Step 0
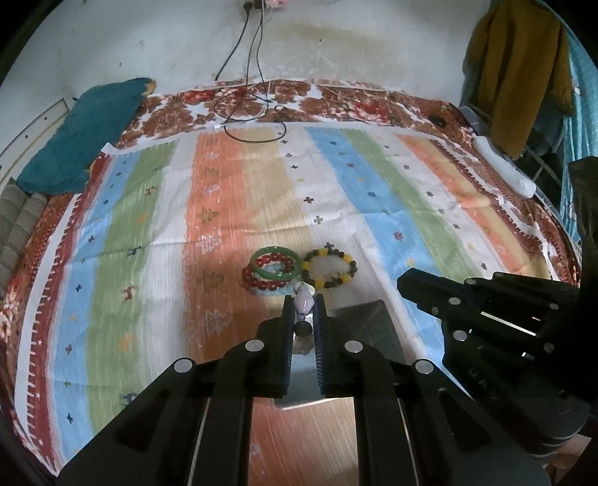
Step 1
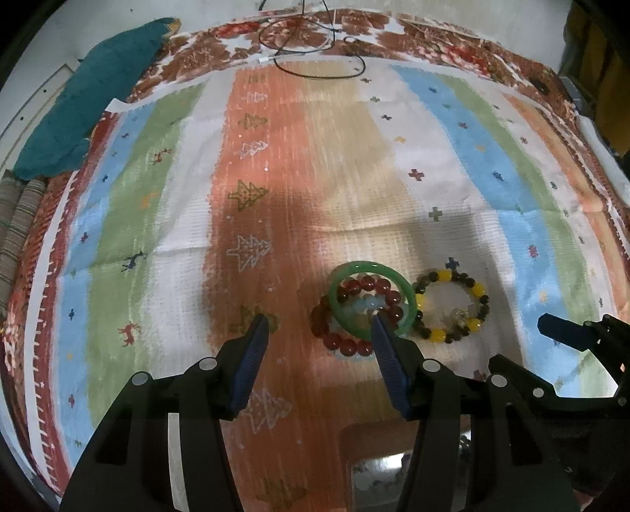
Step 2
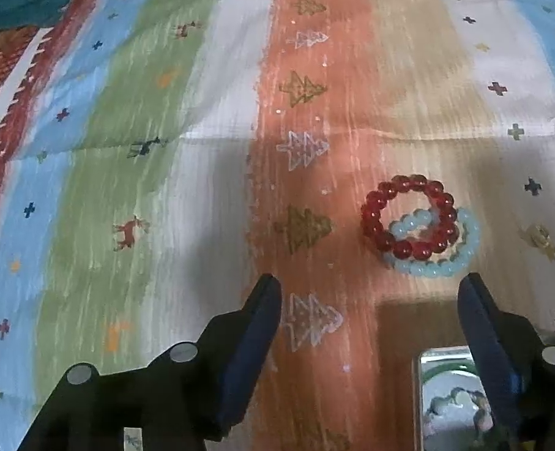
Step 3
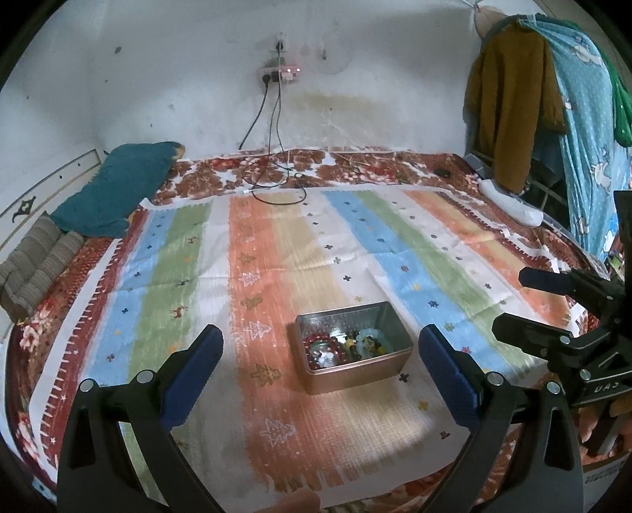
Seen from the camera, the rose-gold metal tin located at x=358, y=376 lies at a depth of 11.1 inches.
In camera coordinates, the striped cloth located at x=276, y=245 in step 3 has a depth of 22.1 inches.
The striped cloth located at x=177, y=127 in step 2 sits 12.6 inches from the camera.
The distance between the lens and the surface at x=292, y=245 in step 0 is 14.4 inches.
